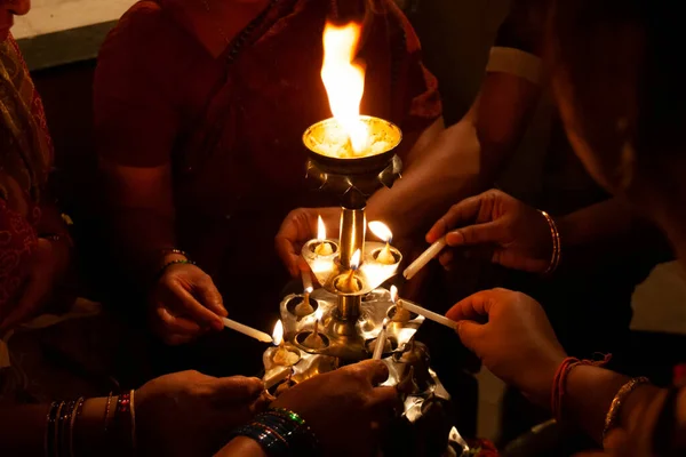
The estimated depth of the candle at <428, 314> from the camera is 0.95 m.
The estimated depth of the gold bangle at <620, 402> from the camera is 0.93 m.
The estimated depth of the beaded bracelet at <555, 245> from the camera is 1.20 m.
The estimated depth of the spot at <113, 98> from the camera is 1.24 m.
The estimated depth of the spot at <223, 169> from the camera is 1.32 m.
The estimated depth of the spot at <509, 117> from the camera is 1.36 m.
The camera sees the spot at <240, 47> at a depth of 1.25 m.
